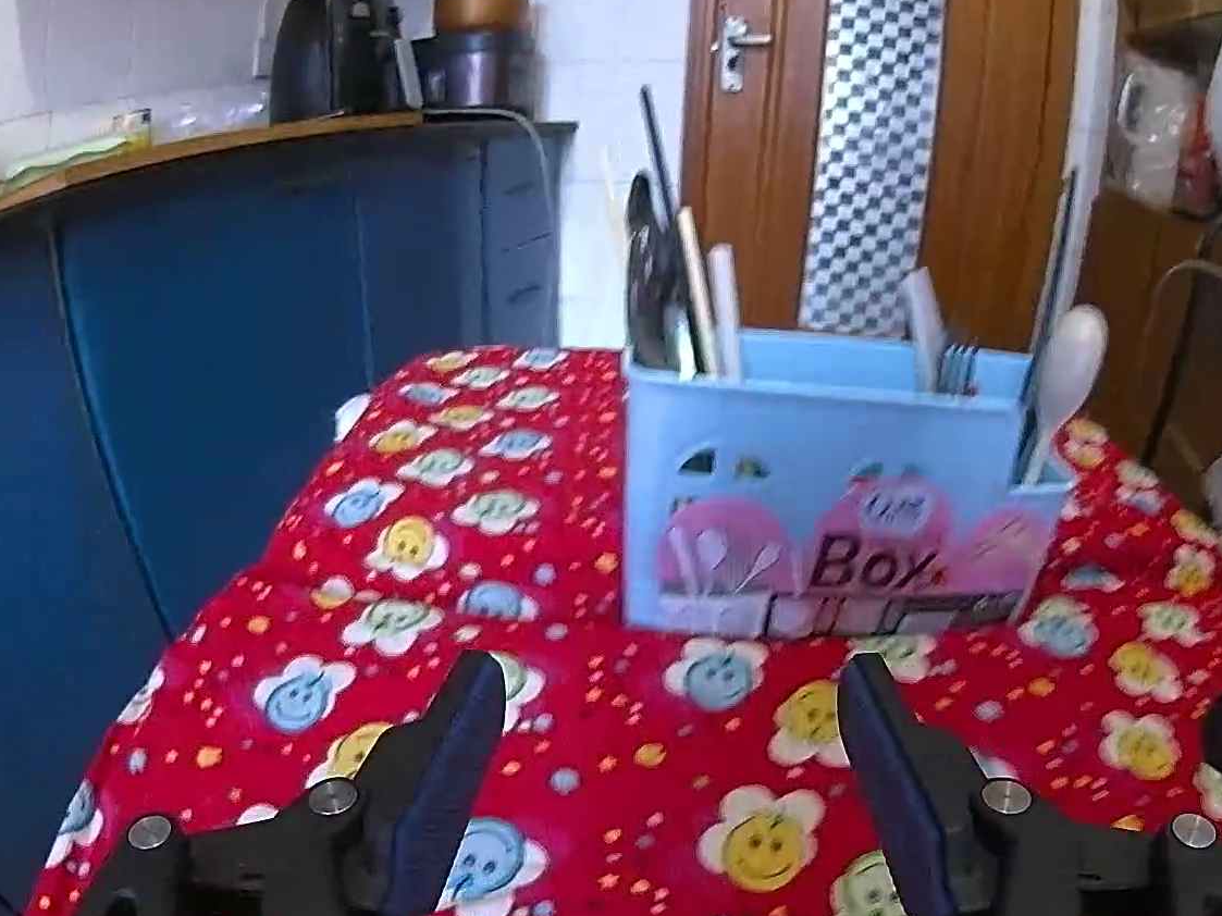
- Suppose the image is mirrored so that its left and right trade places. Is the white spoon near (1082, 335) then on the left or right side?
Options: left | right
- left
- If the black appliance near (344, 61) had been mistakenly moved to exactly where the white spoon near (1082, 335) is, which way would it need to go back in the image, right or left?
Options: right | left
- left
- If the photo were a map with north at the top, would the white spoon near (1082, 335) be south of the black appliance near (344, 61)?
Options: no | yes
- yes
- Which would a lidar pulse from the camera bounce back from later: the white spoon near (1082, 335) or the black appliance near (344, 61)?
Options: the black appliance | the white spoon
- the black appliance
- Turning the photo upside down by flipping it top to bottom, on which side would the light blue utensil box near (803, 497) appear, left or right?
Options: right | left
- right
